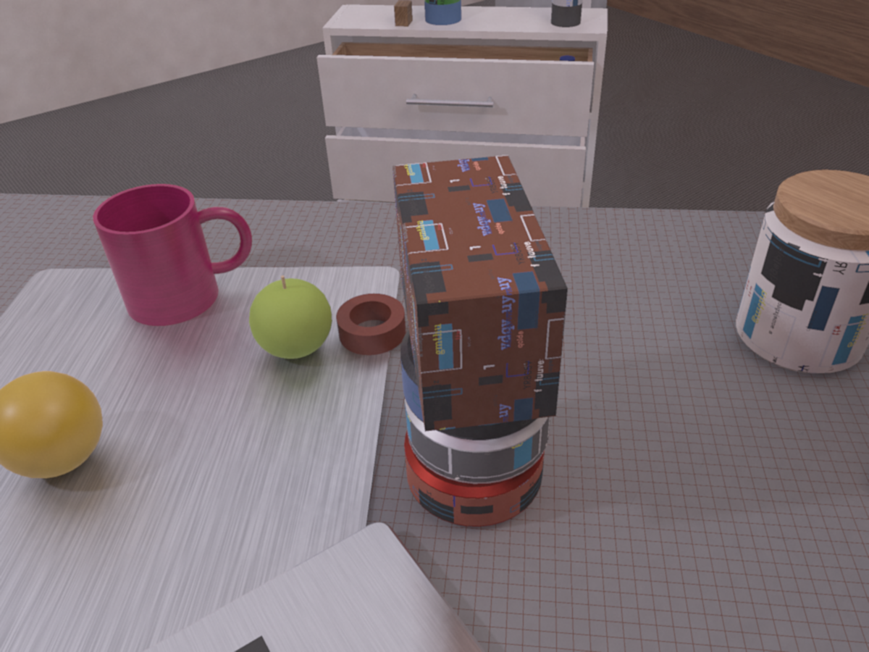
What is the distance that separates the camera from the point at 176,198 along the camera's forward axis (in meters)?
0.606

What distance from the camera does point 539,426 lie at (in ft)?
1.362

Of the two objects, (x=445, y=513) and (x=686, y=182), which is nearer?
(x=445, y=513)

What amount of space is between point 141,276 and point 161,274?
14 mm

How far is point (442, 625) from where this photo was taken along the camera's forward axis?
382mm

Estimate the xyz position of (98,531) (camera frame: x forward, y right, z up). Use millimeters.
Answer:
(449, -201, -123)

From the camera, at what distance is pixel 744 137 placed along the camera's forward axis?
114.07 inches

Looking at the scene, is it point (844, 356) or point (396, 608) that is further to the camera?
point (844, 356)

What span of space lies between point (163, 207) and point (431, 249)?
0.354 metres

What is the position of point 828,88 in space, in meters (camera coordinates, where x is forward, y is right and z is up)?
(3.230, 1.690, 1.021)

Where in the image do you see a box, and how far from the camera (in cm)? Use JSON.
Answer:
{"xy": [478, 293], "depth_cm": 31.6}

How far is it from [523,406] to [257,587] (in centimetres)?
18.5

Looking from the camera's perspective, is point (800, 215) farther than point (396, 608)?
Yes

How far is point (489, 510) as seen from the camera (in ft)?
1.415

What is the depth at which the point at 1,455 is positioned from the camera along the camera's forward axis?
17.55 inches

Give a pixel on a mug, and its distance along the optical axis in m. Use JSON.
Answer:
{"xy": [165, 255], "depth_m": 0.564}

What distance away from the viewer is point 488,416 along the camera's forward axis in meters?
0.361

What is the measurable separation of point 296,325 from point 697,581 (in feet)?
0.992

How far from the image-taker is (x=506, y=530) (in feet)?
1.450
